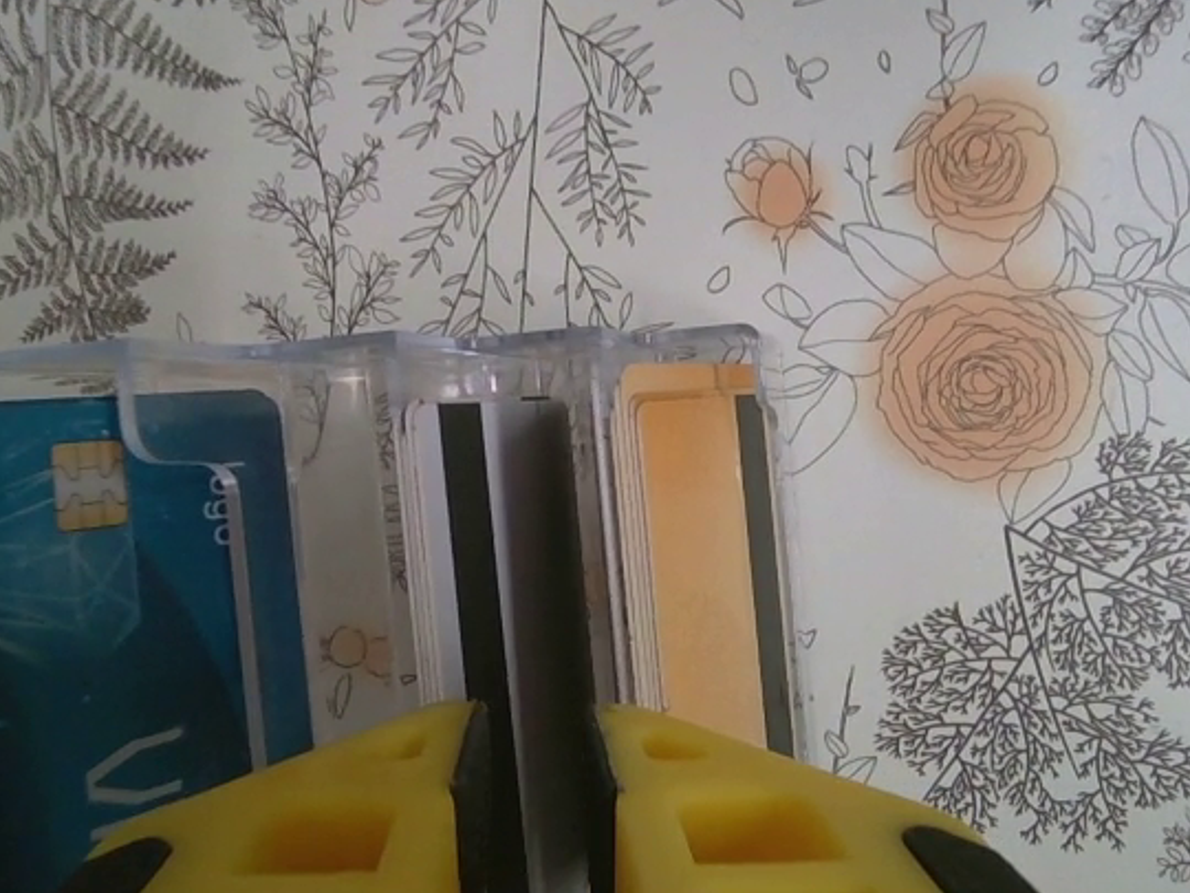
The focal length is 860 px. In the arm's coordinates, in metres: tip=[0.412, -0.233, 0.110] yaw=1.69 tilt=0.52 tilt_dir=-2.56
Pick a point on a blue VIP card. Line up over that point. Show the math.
Blue VIP card: at (23, 611)
Spot straight below the gripper: (571, 693)
Offset right in the image ~ -0.060 m
Offset up in the image ~ 0.014 m
Image right, in the arm's axes = (cos(yaw), sin(yaw)) = (cos(1.69), sin(1.69)) = (-0.119, 0.993)
Image up, in the arm's axes = (-sin(yaw), cos(yaw)) = (-0.993, -0.119)
Move = offset right * image right + offset up * image up = -0.060 * (-0.119, 0.993) + 0.014 * (-0.993, -0.119) = (-0.007, -0.061) m
New position = tip + move = (0.412, -0.233) + (-0.007, -0.061) = (0.405, -0.294) m
Length of the move = sqrt((-0.007)**2 + (-0.061)**2) = 0.061 m
Lined up to begin with (within 0.02 m)? 0.061 >= 0.02, so no
